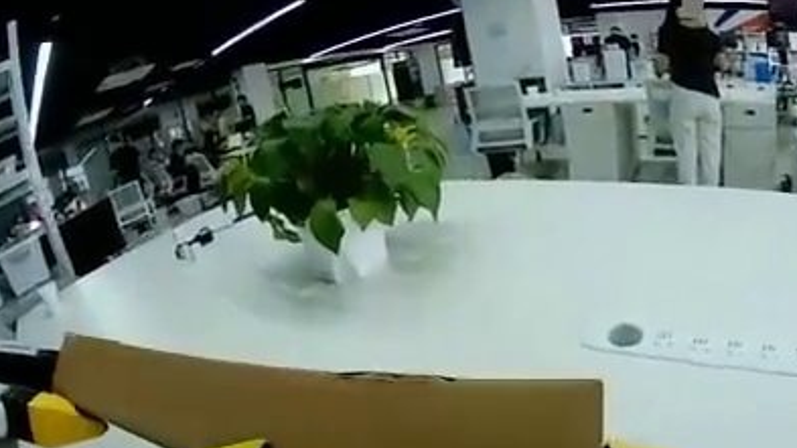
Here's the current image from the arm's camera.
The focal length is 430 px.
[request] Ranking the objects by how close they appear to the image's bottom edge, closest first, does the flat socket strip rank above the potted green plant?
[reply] Yes.
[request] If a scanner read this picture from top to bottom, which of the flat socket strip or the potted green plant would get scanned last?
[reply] The flat socket strip.
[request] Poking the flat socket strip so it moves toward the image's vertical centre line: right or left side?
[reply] Right.
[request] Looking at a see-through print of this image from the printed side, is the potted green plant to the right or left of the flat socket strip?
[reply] Left.
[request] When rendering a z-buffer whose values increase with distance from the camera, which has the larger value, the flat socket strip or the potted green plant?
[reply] The potted green plant.
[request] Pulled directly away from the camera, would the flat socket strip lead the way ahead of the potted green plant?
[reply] No.
